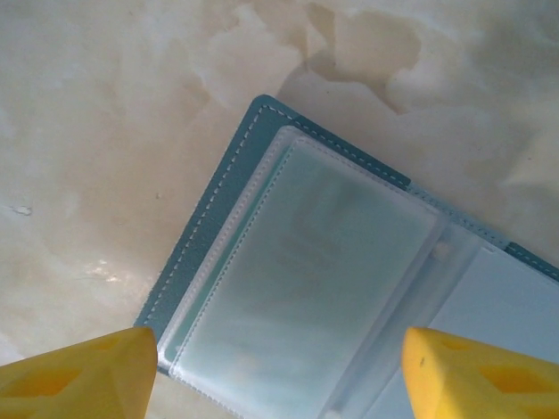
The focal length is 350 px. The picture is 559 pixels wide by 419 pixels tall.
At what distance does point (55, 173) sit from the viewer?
0.120 meters

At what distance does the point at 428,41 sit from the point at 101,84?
110mm

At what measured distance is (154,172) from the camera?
120 millimetres

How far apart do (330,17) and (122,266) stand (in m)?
0.111

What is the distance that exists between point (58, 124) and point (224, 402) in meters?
0.116

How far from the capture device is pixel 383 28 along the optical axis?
11.5 centimetres

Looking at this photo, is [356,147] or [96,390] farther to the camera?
[356,147]

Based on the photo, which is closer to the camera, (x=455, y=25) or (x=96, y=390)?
(x=96, y=390)

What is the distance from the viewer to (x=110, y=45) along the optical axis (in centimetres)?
11.4

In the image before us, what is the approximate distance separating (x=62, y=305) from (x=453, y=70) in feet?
0.525

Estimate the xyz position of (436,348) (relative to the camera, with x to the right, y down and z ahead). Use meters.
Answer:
(0.035, 0.031, 0.077)

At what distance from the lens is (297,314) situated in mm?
119

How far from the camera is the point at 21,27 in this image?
4.45 inches

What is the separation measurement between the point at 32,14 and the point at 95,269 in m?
0.087

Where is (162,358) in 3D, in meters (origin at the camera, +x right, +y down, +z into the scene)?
(-0.043, 0.055, 0.128)

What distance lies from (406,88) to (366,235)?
51 millimetres

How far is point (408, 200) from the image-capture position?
11.9 cm

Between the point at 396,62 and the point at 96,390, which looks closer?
the point at 96,390

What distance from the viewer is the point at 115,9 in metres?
0.113

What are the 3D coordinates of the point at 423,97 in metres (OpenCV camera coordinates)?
(0.049, -0.038, 0.118)

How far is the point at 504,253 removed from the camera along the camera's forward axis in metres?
0.122
